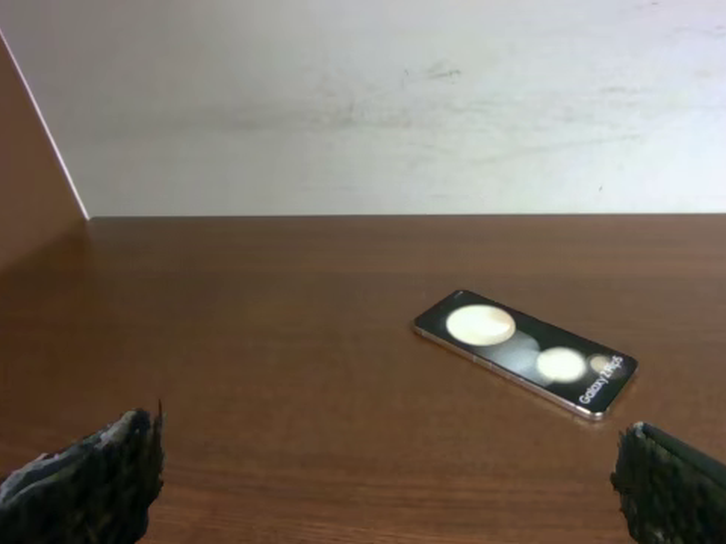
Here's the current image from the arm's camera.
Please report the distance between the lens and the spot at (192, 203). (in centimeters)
70.4 cm
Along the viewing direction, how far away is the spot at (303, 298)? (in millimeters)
487 mm
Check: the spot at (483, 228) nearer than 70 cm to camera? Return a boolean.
True
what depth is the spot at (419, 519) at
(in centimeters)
26.7 cm
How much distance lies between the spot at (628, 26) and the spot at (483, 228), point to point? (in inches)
10.1 in
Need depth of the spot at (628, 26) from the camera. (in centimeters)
47.7 cm
